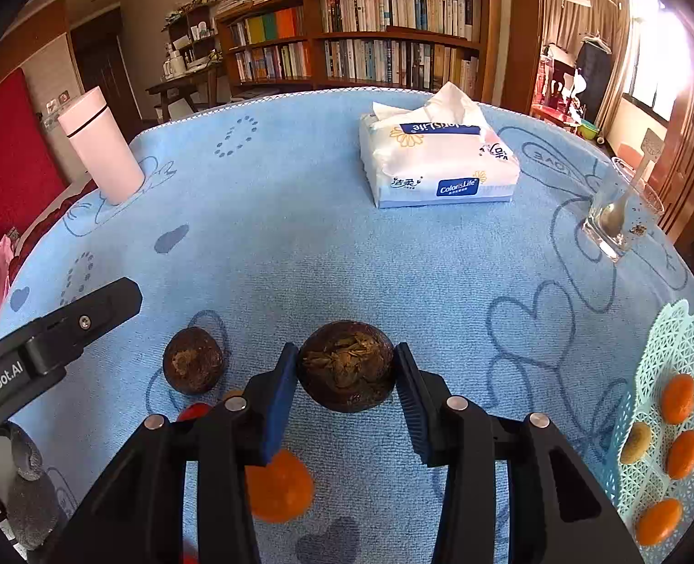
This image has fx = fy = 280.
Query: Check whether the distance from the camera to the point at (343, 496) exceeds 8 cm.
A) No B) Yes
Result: B)
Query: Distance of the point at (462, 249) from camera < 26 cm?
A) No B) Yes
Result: B)
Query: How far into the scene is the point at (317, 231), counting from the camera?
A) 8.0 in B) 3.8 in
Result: A)
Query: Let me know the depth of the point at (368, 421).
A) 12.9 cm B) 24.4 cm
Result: A)
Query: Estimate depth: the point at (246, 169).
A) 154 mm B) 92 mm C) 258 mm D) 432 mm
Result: C)
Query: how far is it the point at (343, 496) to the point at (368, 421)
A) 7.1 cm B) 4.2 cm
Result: B)
